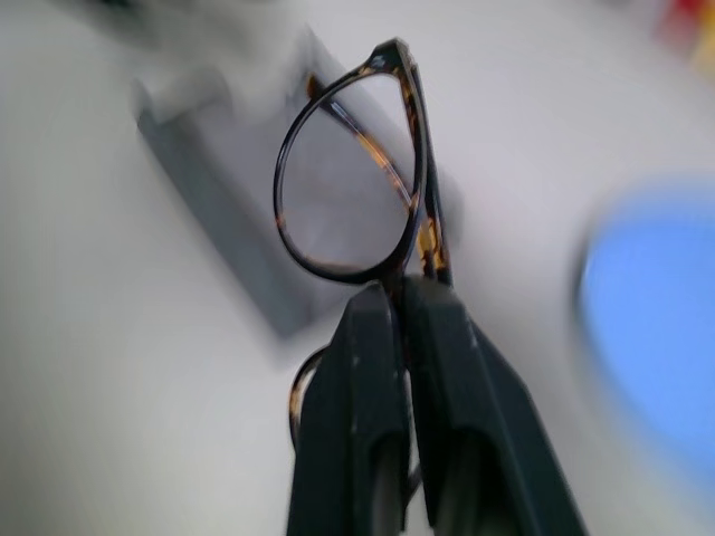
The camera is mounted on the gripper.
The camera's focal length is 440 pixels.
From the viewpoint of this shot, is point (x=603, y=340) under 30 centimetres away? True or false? true
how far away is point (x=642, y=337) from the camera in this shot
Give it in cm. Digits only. 24
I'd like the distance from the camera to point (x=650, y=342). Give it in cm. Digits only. 24
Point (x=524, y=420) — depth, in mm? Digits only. 61
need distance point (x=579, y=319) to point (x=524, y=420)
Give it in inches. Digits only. 8
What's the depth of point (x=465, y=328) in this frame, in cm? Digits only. 7
